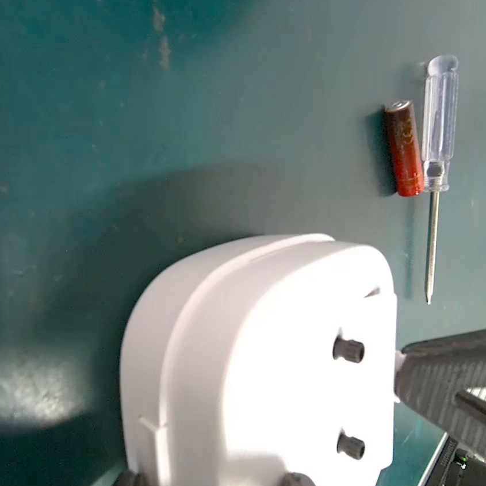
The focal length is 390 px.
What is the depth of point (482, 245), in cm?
39.6
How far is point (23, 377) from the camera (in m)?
0.084
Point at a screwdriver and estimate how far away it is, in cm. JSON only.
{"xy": [441, 87], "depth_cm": 23.1}
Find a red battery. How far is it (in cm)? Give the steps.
Location: (399, 115)
Endpoints: (396, 102), (412, 195)
Size in pixels = √((412 - 396)² + (195 - 102)²) = 94 px
Actual size ≈ 4.7 cm
Distance = focal length × actual size / size in pixels = 390 × 4.7 / 94 = 19.5 cm
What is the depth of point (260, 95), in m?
0.128
